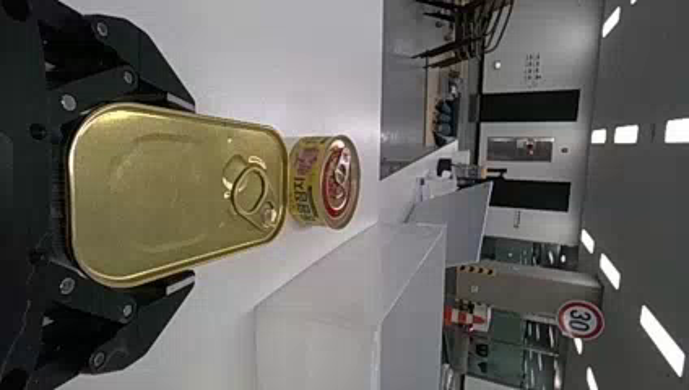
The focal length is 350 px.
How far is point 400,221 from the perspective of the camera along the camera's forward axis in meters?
1.00

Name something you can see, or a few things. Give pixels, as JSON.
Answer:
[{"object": "can", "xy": [155, 195]}]

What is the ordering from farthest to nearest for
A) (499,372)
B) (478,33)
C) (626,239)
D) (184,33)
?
(499,372)
(626,239)
(478,33)
(184,33)

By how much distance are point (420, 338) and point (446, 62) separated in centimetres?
384.1

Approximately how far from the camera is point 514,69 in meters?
8.88

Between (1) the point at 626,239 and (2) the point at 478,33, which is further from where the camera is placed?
(1) the point at 626,239

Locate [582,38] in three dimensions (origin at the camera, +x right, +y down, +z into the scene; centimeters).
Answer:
(558.2, -366.1, 817.8)

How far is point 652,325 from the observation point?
440.4 cm

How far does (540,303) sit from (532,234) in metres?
2.72

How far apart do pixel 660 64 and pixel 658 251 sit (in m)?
2.58

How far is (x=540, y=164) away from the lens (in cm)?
911.5

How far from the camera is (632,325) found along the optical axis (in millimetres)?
5087

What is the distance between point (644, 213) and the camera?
4927 millimetres

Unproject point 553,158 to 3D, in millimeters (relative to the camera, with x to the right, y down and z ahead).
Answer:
(5336, -906, 8948)

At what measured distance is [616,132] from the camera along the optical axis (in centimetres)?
642.6

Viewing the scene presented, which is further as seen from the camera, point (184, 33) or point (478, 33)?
point (478, 33)

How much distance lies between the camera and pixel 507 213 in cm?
971.9

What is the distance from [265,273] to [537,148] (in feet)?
33.52
